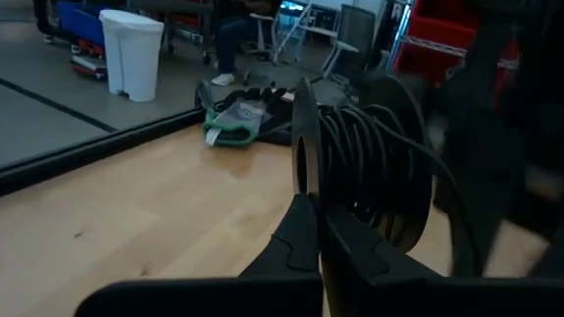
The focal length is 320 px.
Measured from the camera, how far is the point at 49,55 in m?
3.199

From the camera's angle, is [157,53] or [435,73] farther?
[157,53]

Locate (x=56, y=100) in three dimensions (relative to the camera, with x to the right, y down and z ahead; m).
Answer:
(-1.639, -0.421, 2.339)

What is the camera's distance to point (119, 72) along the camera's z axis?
8.448 feet

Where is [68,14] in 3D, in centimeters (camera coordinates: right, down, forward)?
(-191.6, -129.3, 287.7)

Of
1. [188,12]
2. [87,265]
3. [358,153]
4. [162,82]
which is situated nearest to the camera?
[358,153]

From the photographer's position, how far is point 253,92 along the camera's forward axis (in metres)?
0.601

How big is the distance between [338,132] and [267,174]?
30.2cm

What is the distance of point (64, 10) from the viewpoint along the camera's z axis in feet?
9.474

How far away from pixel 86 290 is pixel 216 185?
16.8 cm

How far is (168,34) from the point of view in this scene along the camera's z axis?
374.6 cm

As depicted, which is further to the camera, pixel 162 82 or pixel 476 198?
pixel 162 82

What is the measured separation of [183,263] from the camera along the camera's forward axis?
0.260 m

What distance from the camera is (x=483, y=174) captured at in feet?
0.414

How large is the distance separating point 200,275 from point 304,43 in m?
4.676

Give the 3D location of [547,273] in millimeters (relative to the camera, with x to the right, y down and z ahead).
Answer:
(79, 34, 91)

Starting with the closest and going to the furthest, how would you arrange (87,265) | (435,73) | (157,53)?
(87,265)
(435,73)
(157,53)

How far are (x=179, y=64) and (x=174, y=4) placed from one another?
67.5 centimetres

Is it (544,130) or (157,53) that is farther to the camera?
(157,53)

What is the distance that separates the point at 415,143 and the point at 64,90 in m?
3.032

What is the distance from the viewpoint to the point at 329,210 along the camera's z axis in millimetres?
92

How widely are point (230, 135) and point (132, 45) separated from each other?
236.4 cm

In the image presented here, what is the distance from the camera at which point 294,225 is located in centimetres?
8.2
